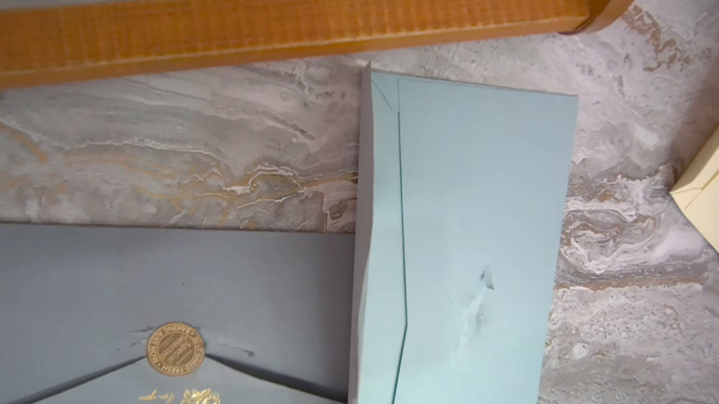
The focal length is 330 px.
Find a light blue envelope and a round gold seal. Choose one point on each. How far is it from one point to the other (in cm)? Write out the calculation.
Light blue envelope: pixel (466, 281), depth ≈ 17.3 cm
Round gold seal: pixel (176, 348), depth ≈ 15.4 cm
Offset in the image plane ≈ 14.4 cm
Depth offset = 17.3 - 15.4 = 1.9 cm
Distance = √(offset in the image plane² + depth offset²) = √(14.4² + 1.9²) = 14.5 cm
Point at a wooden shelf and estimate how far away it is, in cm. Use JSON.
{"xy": [235, 31], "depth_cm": 11.4}
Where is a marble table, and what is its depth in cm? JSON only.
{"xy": [645, 359], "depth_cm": 20.3}
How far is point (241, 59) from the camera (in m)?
0.119
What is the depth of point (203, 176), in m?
0.144
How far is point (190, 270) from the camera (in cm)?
14.9
